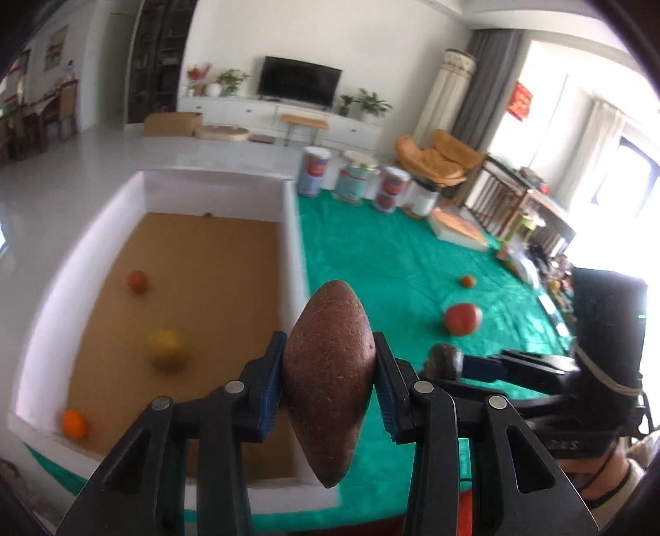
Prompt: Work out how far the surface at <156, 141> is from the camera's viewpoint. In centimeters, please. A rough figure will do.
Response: Its depth is about 192 cm.

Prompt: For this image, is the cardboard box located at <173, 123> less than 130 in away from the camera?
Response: Yes.

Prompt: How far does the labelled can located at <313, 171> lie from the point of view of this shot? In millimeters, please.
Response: Around 570 mm.

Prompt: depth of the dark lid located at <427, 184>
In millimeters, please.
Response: Roughly 643 mm from the viewpoint.

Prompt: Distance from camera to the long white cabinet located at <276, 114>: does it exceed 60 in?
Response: Yes.

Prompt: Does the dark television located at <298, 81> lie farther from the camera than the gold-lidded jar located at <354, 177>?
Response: Yes.

